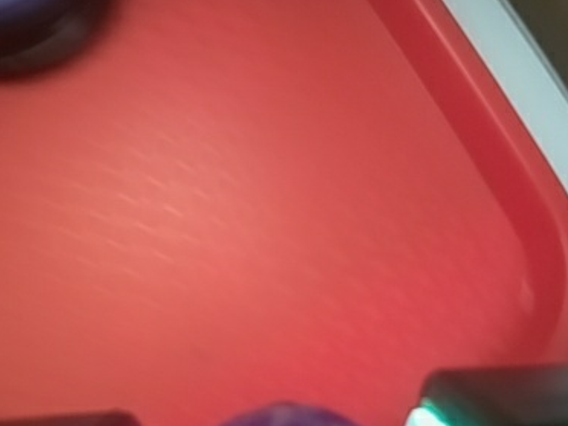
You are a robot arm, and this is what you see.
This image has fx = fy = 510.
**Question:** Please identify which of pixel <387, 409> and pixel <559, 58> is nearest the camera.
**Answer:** pixel <387, 409>

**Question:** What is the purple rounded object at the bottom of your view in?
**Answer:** The red tray

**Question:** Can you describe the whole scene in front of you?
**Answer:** A red tray with a raised rim fills most of the view, with a white edge beyond it at the upper right. A dark, blurry rounded object is at the upper left, and the top of a purple rounded object shows at the bottom. The tips of the gripper are at the bottom corners, with a green glow by the right one.

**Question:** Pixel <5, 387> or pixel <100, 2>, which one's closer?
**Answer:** pixel <5, 387>

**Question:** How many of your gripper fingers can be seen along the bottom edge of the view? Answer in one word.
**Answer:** Two

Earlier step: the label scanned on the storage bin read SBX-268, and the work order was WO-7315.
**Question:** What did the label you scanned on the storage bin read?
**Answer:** SBX-268

